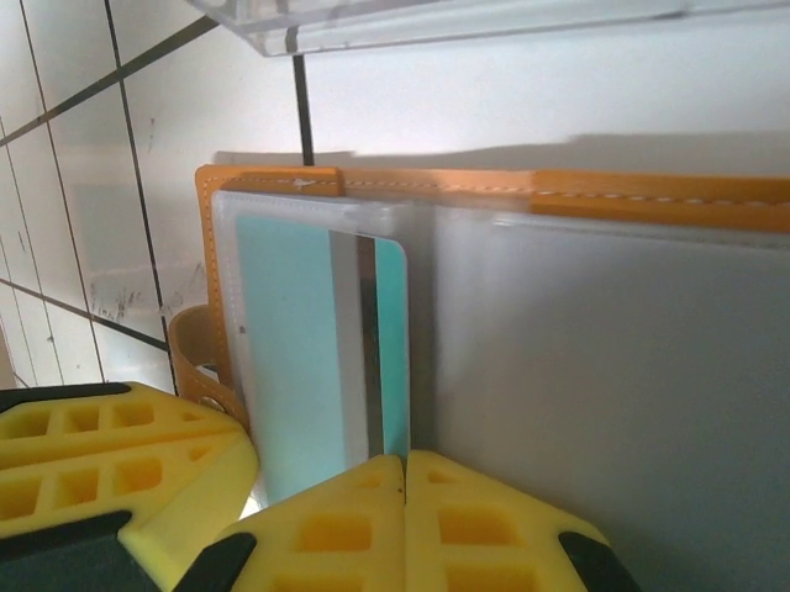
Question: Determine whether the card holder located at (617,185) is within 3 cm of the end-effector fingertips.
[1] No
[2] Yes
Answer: 1

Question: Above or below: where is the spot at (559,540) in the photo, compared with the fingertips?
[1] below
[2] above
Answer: 1

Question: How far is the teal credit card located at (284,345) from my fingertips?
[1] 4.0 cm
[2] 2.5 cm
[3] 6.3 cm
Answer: 1

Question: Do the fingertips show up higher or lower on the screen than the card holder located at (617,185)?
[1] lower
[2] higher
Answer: 1

